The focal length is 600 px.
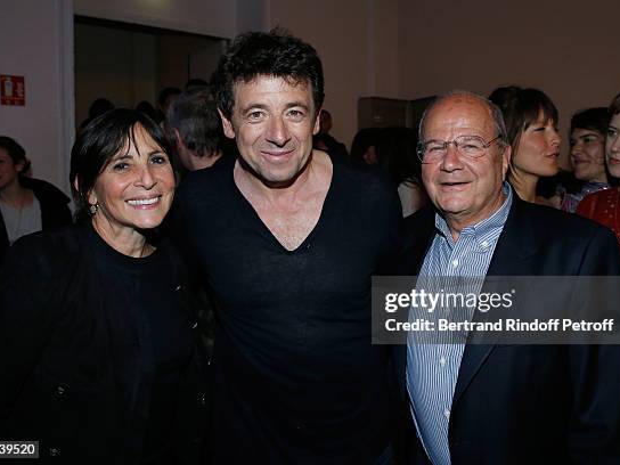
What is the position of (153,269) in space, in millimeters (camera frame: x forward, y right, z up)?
(1891, -496, -117)

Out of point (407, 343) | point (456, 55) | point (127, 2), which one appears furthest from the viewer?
point (456, 55)

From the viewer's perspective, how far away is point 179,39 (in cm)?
978

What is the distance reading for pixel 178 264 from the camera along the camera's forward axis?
1.98 meters

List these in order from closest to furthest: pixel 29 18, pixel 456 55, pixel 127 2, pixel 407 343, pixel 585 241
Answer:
pixel 585 241 → pixel 407 343 → pixel 29 18 → pixel 127 2 → pixel 456 55

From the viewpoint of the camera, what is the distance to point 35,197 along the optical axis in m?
4.47

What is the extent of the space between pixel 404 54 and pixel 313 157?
23.8 feet

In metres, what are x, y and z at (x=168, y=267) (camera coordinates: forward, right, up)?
(1.95, -0.46, -0.11)

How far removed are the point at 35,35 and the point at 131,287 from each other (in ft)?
15.3

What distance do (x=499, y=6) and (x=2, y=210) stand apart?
251 inches

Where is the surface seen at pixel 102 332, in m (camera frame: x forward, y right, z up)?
(1.73, -0.60, -0.29)

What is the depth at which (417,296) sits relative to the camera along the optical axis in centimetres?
185

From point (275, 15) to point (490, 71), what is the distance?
2889 mm

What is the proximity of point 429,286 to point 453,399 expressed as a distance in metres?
0.35

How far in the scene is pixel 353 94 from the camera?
8.37 metres

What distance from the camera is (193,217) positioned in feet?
6.58

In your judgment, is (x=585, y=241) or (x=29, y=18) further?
(x=29, y=18)

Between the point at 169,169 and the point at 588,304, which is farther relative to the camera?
the point at 169,169

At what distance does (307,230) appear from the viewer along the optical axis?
6.34 feet

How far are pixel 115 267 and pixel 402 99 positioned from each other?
7.62 metres

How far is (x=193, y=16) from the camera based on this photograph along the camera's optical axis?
279 inches

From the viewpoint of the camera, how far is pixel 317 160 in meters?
2.10

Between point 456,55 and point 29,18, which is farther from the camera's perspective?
point 456,55
